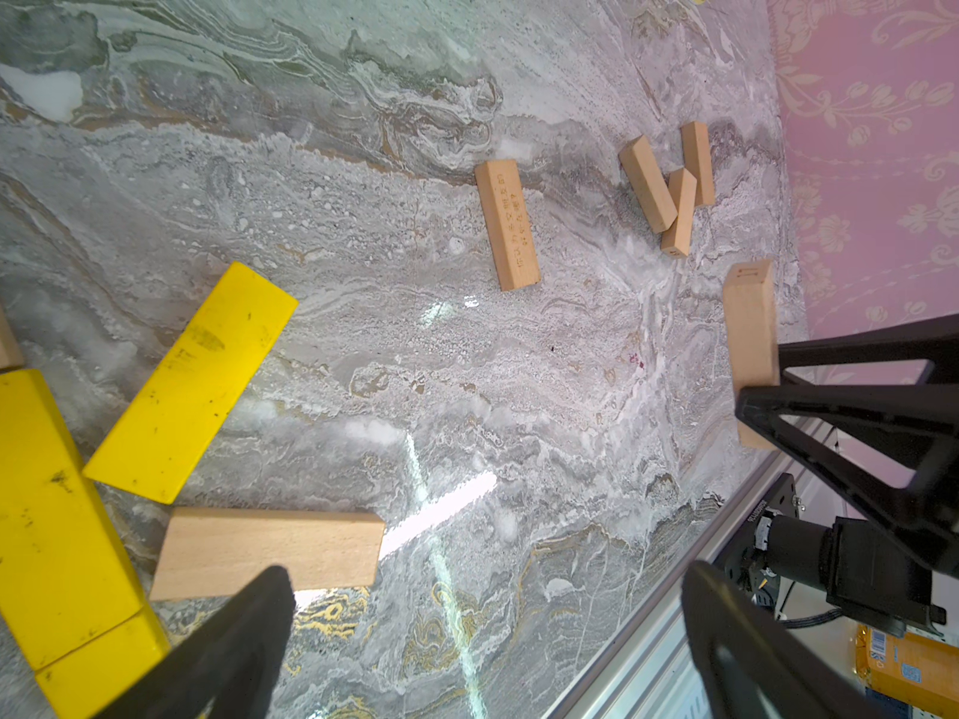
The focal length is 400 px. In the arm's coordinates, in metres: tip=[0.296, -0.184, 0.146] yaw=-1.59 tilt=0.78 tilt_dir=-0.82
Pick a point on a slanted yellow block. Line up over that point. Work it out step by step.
Slanted yellow block: pixel (151, 450)
Spot straight below the gripper: (333, 469)
Gap right in the picture ≈ -0.070 m
Gap up in the picture ≈ 0.019 m
Picture right, in the arm's axes = (cos(yaw), sin(yaw)) = (cos(-1.59), sin(-1.59)) = (-0.019, -1.000)
Picture up, in the arm's axes = (-sin(yaw), cos(yaw)) = (1.000, -0.019)
Move = gap right × picture right + gap up × picture up = -0.070 × (-0.019, -1.000) + 0.019 × (1.000, -0.019) = (0.020, 0.070) m
Target = tip + move = (0.296, -0.184) + (0.020, 0.070) = (0.316, -0.114) m
Length of the move = √(0.020² + 0.070²) = 0.073 m
Lined up already (within 0.02 m)? 0.073 ≥ 0.02, so no
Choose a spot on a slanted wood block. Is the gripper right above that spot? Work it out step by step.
Slanted wood block: pixel (750, 303)
Spot straight below the gripper: (333, 469)
Gap right in the picture ≈ 0.120 m
Gap up in the picture ≈ 0.071 m
Picture right, in the arm's axes = (cos(yaw), sin(yaw)) = (cos(-1.59), sin(-1.59)) = (-0.019, -1.000)
Picture up, in the arm's axes = (-sin(yaw), cos(yaw)) = (1.000, -0.019)
Move = gap right × picture right + gap up × picture up = 0.120 × (-0.019, -1.000) + 0.071 × (1.000, -0.019) = (0.069, -0.121) m
Target = tip + move = (0.296, -0.184) + (0.069, -0.121) = (0.365, -0.305) m
Length of the move = √(0.069² + (-0.121)²) = 0.139 m
Lined up (within 0.02 m)? 0.139 ≥ 0.02, so no
